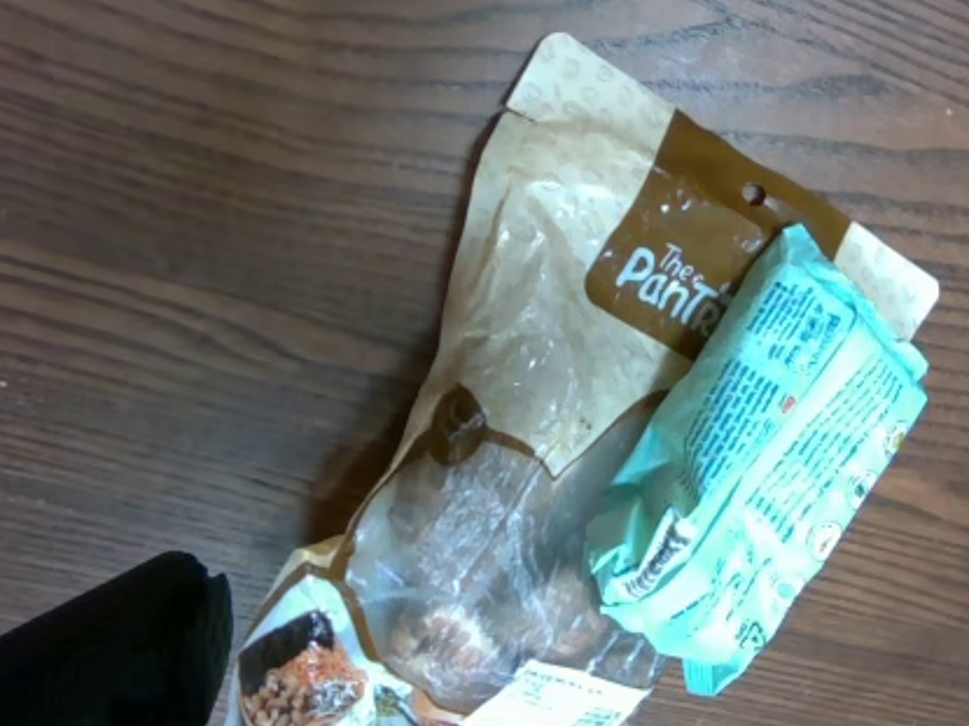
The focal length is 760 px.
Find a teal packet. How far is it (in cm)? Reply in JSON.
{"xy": [755, 465], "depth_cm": 21.4}
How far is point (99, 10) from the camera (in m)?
0.195
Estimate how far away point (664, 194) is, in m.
0.215
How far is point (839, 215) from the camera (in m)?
0.241
